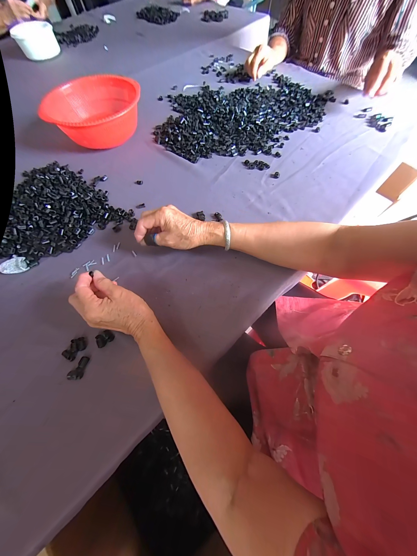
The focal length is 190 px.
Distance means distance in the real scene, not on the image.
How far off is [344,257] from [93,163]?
0.610 meters

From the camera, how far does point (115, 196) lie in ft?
1.491

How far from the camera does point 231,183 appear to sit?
46.4 cm

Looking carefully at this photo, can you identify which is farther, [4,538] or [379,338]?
[4,538]

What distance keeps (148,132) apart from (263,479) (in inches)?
30.24

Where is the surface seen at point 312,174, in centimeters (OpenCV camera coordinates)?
(25.3, -25.2, 46.8)

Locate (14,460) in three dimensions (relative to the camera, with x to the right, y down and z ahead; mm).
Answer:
(-261, 245, 259)

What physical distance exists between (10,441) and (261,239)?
47.4cm

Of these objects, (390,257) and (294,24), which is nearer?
(390,257)

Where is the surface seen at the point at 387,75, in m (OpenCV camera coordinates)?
(0.437, -0.495, 0.471)

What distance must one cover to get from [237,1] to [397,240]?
5.423 ft

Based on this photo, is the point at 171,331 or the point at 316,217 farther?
the point at 316,217

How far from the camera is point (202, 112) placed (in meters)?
0.565

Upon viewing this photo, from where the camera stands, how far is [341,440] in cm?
16.8

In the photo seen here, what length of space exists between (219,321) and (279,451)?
0.686ft

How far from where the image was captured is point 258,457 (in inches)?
9.06

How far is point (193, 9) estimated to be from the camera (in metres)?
1.012

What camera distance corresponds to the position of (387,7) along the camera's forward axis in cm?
55.1

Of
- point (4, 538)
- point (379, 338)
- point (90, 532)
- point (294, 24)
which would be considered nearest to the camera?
point (379, 338)

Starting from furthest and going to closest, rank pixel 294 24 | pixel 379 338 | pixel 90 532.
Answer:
pixel 294 24 → pixel 90 532 → pixel 379 338

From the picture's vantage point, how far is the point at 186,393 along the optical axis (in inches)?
9.57

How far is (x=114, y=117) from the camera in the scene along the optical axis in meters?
0.449

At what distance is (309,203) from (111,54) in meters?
1.128
